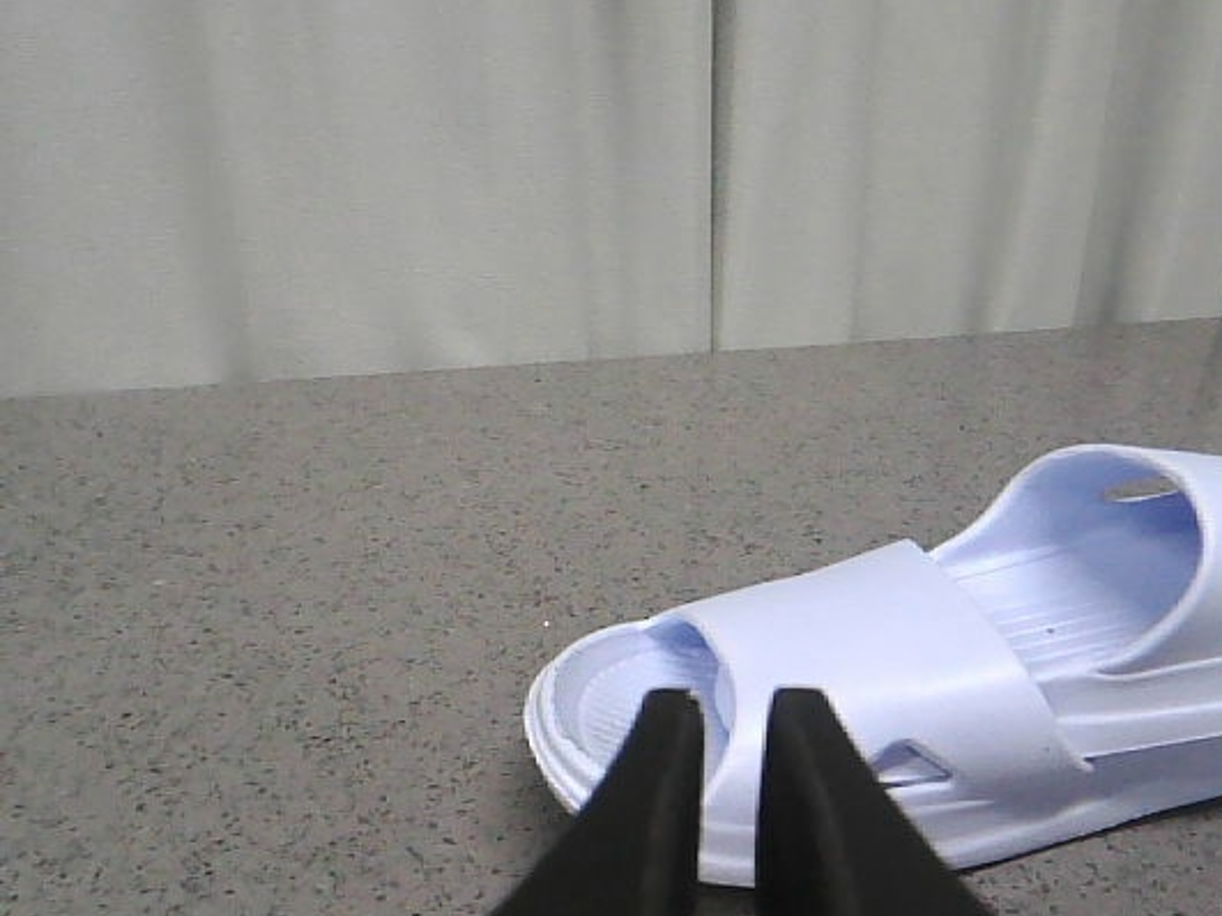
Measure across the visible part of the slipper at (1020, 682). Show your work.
Actual span: about 9.8 cm
Edges: (974, 524), (1066, 837)
Apparent span = sqrt((1066 - 974)^2 + (837 - 524)^2) = 326 px
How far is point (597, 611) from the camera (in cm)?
40.5
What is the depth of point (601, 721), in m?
0.292
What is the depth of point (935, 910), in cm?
7.6
